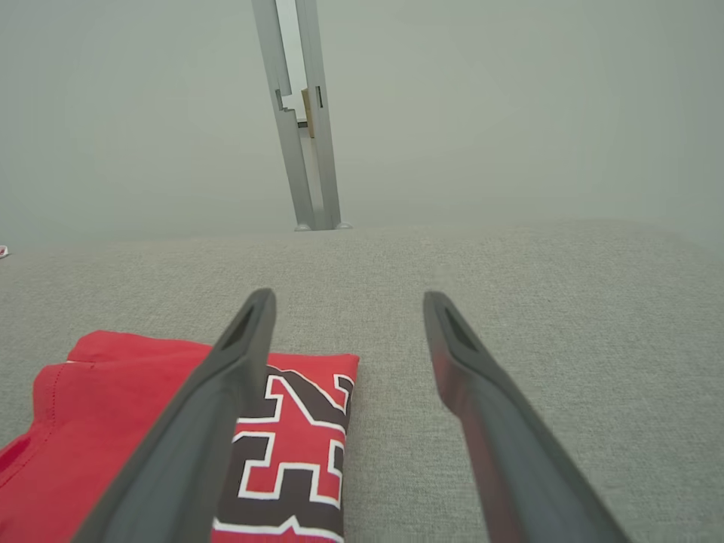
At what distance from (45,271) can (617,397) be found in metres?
0.587

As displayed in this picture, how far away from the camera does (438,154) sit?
69.1 cm

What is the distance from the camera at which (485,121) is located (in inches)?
25.96

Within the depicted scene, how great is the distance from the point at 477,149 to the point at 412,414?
0.578m

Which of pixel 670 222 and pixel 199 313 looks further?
pixel 670 222

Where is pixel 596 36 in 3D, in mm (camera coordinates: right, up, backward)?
(365, 367, -588)

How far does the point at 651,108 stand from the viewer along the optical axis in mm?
643

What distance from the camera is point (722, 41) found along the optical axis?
0.586 meters

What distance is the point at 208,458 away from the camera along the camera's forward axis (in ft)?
0.209

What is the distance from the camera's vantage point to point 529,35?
58.9 centimetres

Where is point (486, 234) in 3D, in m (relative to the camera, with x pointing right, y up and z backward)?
(0.137, 0.041, -0.423)

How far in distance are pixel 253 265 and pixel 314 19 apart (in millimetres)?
440

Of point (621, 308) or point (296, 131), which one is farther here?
point (296, 131)

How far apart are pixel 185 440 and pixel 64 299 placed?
408 mm

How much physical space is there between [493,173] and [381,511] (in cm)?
64.6

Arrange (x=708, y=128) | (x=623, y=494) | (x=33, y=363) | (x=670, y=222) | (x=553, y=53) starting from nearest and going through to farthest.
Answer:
1. (x=623, y=494)
2. (x=33, y=363)
3. (x=553, y=53)
4. (x=708, y=128)
5. (x=670, y=222)

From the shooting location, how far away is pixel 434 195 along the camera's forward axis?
28.91 inches

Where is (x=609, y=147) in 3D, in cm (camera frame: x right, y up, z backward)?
(43.8, 22.0, -67.8)

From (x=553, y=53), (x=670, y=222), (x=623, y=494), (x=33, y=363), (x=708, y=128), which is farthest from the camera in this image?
(x=670, y=222)

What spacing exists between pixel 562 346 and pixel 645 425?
66 millimetres

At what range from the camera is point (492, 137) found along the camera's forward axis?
673 mm

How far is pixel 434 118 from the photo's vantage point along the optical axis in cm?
65.8
